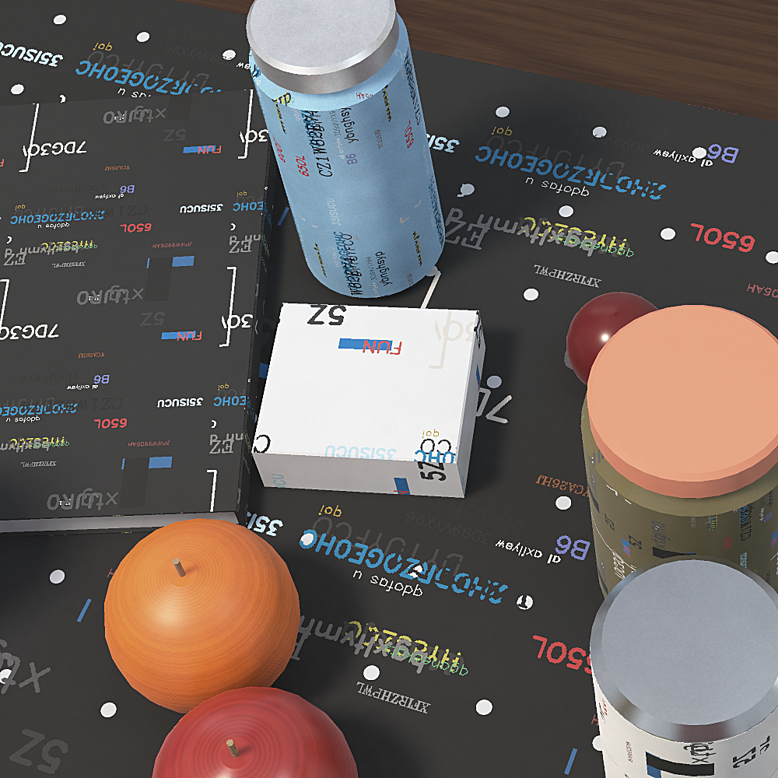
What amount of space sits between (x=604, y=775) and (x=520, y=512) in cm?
11.7

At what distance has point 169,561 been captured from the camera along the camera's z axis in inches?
29.55

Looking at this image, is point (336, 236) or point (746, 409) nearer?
point (746, 409)

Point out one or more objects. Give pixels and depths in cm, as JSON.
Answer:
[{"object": "jar", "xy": [684, 443], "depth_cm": 67.3}]

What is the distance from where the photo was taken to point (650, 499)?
0.683 m

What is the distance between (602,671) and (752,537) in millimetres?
88

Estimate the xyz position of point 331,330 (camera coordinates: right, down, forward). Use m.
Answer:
(-0.024, -0.024, 0.846)

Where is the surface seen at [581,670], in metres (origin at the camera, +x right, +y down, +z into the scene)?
(0.074, 0.108, 0.778)

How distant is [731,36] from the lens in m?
1.910

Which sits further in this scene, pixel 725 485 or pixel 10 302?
pixel 10 302

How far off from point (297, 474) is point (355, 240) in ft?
0.333

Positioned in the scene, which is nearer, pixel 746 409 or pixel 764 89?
pixel 746 409

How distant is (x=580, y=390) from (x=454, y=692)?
144 millimetres

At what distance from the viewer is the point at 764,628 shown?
644 mm

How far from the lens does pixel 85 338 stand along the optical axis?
34.58 inches

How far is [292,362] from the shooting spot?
84.0 centimetres

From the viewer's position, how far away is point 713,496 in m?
0.678

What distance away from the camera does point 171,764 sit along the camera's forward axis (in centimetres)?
71.3
